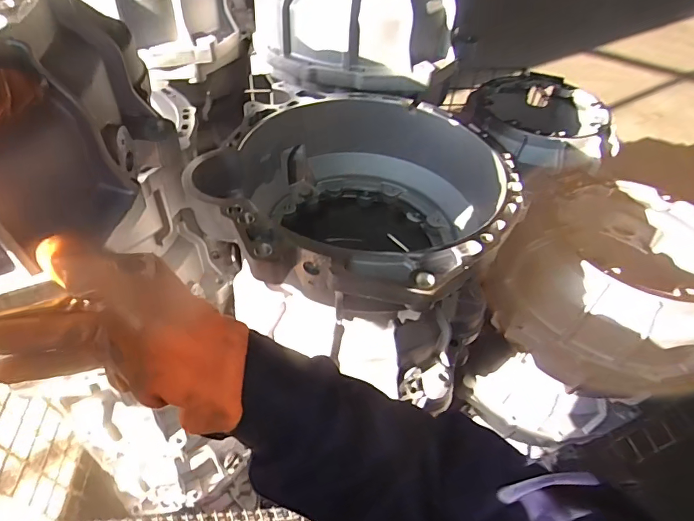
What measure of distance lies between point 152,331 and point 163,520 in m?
0.72

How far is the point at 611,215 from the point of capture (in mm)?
795

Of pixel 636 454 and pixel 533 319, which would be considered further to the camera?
pixel 636 454

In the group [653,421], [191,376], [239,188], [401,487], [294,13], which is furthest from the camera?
[653,421]

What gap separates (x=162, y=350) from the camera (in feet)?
0.77

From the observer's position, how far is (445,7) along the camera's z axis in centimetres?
58.8

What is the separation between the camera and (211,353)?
24.0cm

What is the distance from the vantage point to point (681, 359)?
0.58 metres

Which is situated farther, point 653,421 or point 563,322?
point 653,421

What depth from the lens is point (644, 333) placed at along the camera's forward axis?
0.56 meters

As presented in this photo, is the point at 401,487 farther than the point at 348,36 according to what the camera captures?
No

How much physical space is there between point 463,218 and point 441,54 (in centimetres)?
25.4

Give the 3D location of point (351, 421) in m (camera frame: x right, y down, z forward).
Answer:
(0.002, 0.105, 0.281)

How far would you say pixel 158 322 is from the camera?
234mm

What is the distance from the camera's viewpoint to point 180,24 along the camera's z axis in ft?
1.90

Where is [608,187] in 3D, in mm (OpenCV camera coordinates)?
(403, -113, 689)

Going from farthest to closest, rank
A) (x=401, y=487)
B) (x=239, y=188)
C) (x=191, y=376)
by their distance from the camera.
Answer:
(x=239, y=188) > (x=401, y=487) > (x=191, y=376)

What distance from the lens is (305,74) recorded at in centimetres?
58.9

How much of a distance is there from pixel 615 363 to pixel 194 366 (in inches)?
21.97

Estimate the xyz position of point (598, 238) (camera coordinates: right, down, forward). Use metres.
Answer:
(0.479, -0.043, 0.849)

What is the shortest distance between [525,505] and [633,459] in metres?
0.94

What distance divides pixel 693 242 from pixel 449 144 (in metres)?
0.44

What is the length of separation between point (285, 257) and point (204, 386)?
14.5cm
